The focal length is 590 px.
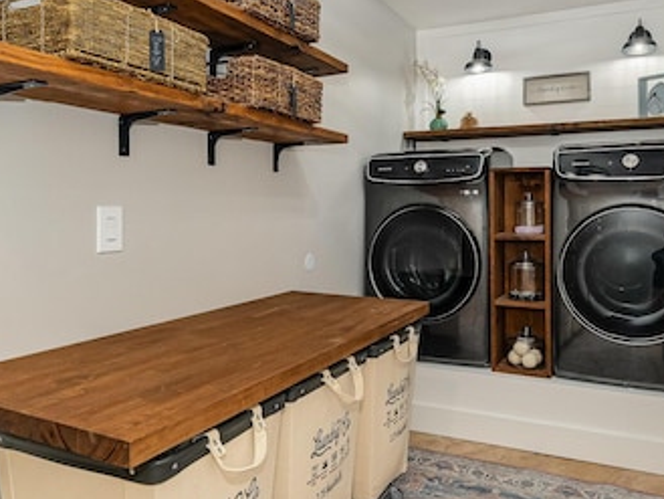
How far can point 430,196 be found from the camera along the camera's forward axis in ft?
10.3

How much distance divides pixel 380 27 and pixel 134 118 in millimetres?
2144

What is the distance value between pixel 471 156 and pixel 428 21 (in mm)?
1304

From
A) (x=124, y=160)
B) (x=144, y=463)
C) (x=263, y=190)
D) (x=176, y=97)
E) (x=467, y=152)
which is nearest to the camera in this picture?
(x=144, y=463)

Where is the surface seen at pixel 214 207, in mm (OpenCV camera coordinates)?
(-433, -163, 2171)

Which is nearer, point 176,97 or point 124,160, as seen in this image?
point 176,97

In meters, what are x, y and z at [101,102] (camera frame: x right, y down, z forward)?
(-0.61, -0.39, 1.53)

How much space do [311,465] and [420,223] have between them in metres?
1.74

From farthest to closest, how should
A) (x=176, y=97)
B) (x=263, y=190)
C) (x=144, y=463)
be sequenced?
1. (x=263, y=190)
2. (x=176, y=97)
3. (x=144, y=463)

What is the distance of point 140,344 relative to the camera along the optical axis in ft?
5.41

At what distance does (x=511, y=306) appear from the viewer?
3111 millimetres

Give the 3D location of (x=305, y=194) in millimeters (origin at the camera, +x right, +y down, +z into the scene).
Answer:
(-124, -266, 2775)

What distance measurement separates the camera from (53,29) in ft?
3.97

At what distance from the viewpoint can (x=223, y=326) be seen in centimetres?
191

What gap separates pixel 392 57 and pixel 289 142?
1504mm

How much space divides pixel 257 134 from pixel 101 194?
2.23 ft

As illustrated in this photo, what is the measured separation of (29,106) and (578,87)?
315 cm

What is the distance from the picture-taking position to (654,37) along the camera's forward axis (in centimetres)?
334

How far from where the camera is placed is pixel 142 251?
185 centimetres

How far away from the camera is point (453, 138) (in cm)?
376

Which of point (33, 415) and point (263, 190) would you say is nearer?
point (33, 415)

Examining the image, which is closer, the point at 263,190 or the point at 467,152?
the point at 263,190

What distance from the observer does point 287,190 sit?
2625 mm
